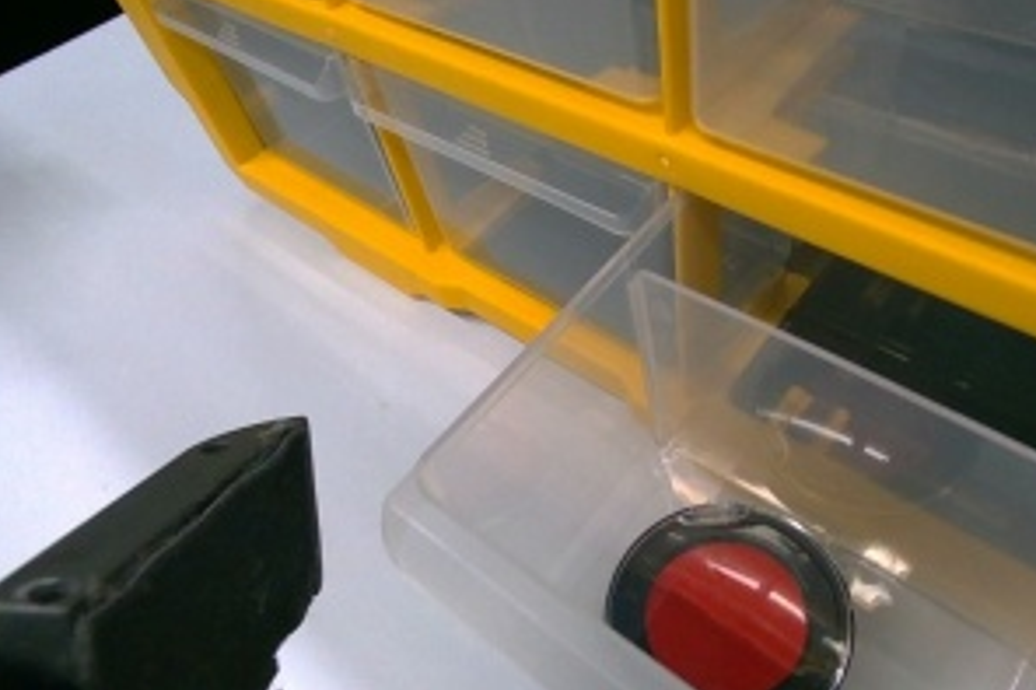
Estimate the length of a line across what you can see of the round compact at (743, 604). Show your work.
Physical size: about 5.9 cm
Endpoints: (646, 533), (841, 676)
Size in pixels = sqrt((841 - 646)^2 + (676 - 533)^2) = 242 px
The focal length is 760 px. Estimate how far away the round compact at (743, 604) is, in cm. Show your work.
Depth = focal length * physical size / size in pixels = 760 * 5.9 / 242 = 18.5 cm
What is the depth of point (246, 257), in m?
0.345
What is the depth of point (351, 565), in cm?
24.5
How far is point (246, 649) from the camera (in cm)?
7.4
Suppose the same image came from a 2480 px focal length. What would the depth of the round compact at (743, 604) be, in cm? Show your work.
Depth = focal length * physical size / size in pixels = 2480 * 5.9 / 242 = 60.5 cm
